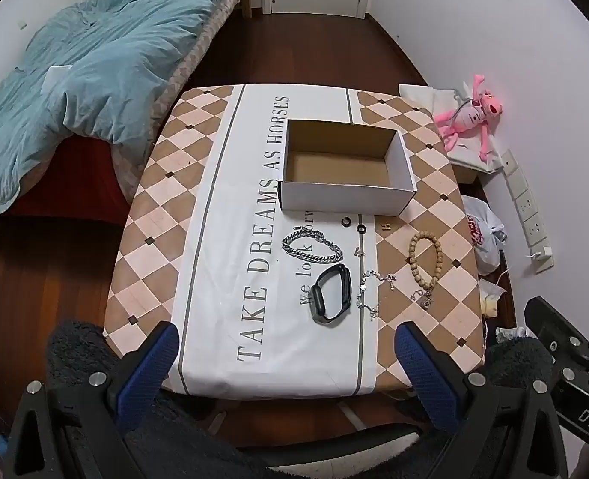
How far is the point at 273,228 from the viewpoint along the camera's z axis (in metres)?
0.366

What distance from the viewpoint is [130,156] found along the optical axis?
0.441 meters

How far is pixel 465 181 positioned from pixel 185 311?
104.1 centimetres

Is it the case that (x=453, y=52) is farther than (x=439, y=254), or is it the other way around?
(x=453, y=52)

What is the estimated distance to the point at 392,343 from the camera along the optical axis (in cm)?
30.6

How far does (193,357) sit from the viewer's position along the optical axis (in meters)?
0.290

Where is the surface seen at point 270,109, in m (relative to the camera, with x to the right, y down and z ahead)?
(-0.046, -0.256, 0.472)

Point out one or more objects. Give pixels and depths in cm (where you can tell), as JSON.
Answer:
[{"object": "open cardboard box", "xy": [347, 201], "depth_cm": 34.9}, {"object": "wooden bead bracelet", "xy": [426, 260]}, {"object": "black watch band", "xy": [328, 293]}, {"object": "thin charm bracelet", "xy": [363, 287]}, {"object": "silver chain bracelet", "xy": [312, 246]}]

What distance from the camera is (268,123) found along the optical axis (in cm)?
45.3

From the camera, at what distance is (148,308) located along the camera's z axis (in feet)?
1.020

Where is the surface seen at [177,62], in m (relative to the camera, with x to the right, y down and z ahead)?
(-0.309, -0.482, 0.539)

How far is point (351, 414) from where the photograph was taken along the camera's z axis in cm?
51.5

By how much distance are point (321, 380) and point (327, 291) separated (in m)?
0.114

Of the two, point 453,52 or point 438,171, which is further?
point 453,52

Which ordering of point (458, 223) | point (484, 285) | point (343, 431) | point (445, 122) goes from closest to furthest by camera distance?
point (458, 223) → point (343, 431) → point (484, 285) → point (445, 122)

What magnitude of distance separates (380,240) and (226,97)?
0.421m

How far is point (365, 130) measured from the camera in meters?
0.375

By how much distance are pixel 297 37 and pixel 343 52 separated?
0.368m
